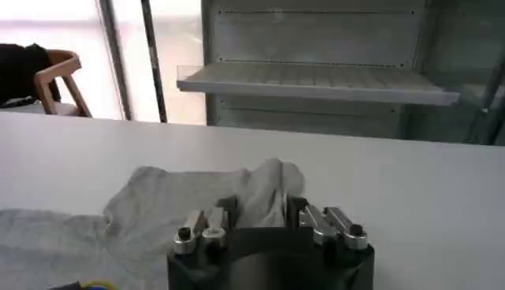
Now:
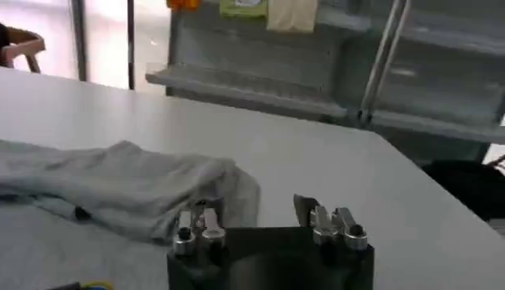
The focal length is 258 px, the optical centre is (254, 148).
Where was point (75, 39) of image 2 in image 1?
[110, 51]
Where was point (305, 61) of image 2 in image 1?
[379, 33]
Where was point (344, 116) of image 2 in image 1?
[454, 103]
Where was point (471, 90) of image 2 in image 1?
out of view
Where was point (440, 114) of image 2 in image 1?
out of view
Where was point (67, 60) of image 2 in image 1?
[106, 73]
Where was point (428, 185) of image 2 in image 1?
out of view
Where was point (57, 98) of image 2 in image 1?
out of view
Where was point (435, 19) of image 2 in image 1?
out of view
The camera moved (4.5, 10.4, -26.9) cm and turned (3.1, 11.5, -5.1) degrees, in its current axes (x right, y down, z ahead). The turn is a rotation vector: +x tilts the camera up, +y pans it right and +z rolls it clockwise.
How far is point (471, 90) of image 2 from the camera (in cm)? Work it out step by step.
In image 1: out of view, so can't triangulate
Estimated depth ~ 148.2 cm
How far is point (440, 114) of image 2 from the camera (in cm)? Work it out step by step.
In image 1: out of view, so can't triangulate
Estimated depth ~ 153.4 cm
